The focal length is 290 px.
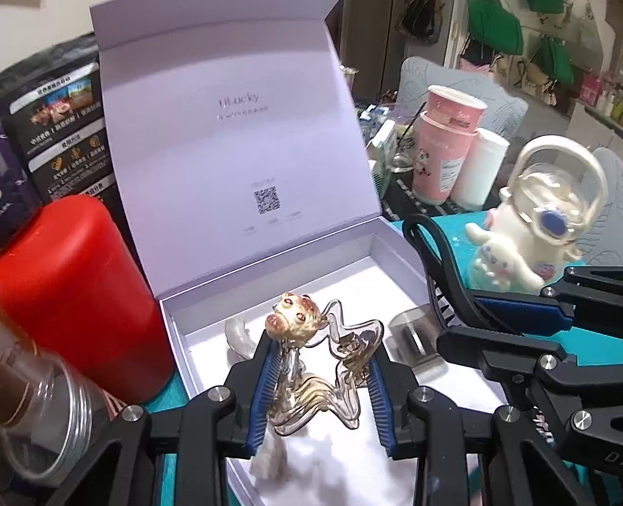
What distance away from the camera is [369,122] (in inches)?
18.82

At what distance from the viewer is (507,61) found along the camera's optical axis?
137.3cm

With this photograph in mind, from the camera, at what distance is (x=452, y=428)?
2.30 inches

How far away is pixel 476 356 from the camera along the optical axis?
0.097 meters

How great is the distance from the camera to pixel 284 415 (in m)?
0.099

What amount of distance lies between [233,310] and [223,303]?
0.051ft

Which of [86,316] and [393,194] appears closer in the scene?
[86,316]

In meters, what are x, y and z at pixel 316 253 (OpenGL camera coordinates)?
(0.005, -0.001, -0.270)

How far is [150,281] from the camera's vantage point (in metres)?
0.198

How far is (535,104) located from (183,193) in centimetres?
240.1

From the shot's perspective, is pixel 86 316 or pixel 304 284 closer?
pixel 86 316

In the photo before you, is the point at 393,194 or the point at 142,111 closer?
the point at 142,111

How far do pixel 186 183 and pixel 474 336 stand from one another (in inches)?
8.20

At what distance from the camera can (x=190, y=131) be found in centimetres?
20.0

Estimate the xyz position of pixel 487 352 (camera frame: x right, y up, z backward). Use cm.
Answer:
(6.7, -3.7, -9.2)

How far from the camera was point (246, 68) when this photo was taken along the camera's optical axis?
21.2cm

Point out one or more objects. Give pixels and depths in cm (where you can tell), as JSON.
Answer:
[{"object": "bear charm", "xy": [314, 369]}, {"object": "red canister", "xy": [76, 292], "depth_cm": 11.8}, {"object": "pale translucent clip", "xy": [239, 338], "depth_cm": 20.9}, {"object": "open white gift box", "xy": [395, 254], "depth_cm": 28.3}, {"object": "white bunny bottle", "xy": [533, 221], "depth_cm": 19.0}]

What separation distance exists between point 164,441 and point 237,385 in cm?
2.9
